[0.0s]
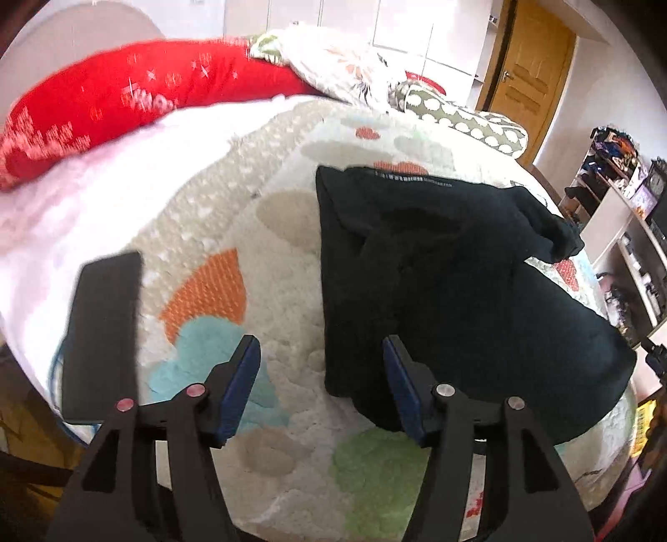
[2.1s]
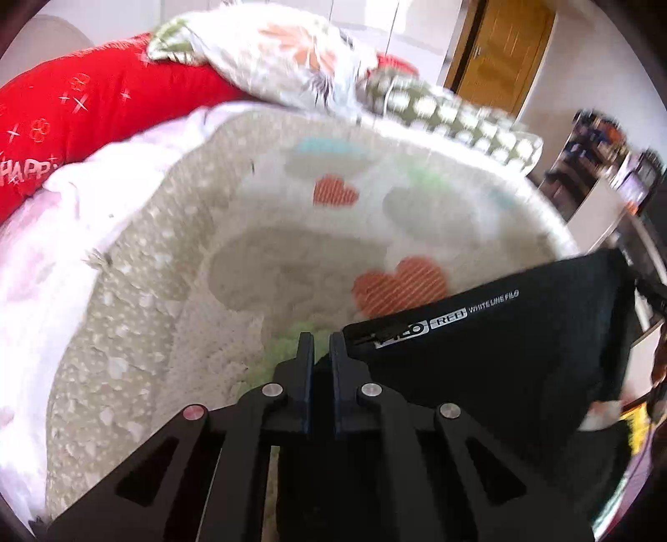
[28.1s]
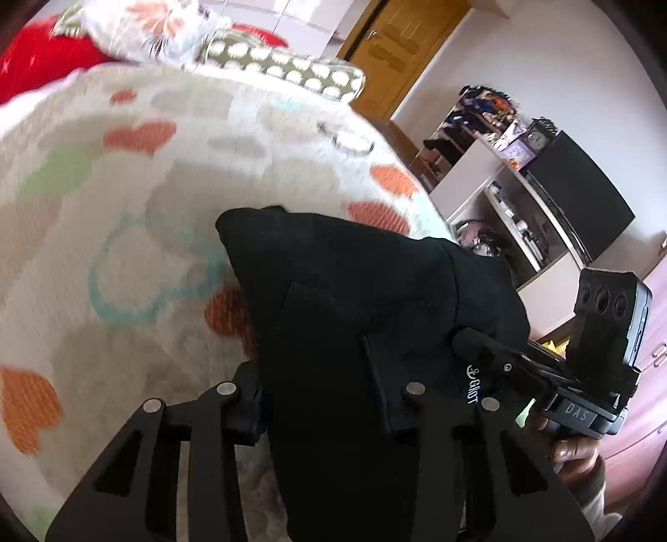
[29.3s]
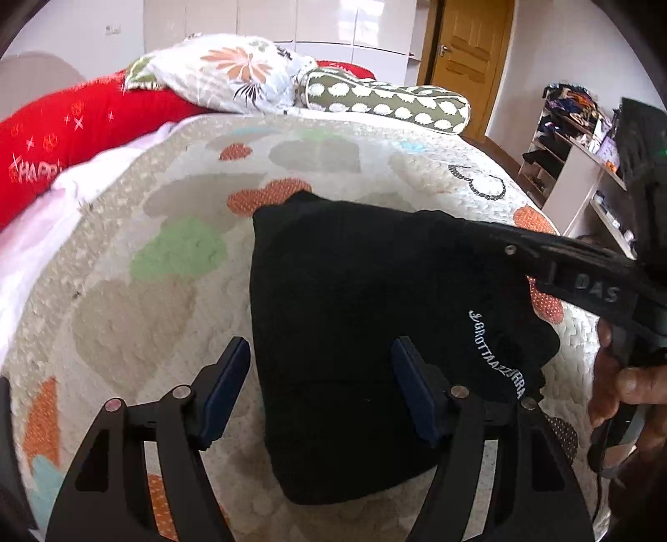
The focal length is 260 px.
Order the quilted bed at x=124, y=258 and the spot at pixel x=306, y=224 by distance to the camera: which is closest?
I'd say the spot at pixel x=306, y=224.
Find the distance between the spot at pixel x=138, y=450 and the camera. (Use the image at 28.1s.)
About 4.4 centimetres from the camera.
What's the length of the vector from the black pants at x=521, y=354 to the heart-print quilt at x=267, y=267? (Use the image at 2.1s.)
About 24.0 centimetres apart.
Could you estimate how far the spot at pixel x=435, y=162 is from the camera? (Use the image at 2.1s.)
It's about 35.0 centimetres away.
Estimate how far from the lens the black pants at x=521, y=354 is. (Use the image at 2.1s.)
17.3 centimetres from the camera.
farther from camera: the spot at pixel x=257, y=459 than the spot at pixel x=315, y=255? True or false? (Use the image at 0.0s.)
False
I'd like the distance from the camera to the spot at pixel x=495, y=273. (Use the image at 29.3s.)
15.5 centimetres or so.
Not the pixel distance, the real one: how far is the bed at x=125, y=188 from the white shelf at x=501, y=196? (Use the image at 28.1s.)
approx 167.2 centimetres
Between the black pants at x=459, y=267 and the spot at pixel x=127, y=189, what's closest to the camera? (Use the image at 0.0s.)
Going with the black pants at x=459, y=267.
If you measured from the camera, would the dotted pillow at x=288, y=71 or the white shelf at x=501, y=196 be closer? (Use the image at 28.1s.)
The dotted pillow is the nearer one.
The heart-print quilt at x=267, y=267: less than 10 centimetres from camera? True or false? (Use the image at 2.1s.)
False
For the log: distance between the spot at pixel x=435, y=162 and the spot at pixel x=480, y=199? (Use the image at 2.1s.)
approx 9.2 centimetres
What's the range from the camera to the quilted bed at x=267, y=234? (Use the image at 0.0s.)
24.3 centimetres.
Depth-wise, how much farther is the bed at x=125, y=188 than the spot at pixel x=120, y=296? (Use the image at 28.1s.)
The bed at x=125, y=188 sits 4.2 centimetres further back.
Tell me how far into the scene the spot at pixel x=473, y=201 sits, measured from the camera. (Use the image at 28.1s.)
Roughly 135.9 centimetres from the viewpoint.
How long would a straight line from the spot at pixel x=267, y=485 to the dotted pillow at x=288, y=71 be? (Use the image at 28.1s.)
Around 70.0 centimetres, point to point.
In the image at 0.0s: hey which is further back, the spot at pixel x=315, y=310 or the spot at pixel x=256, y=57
The spot at pixel x=256, y=57 is further.
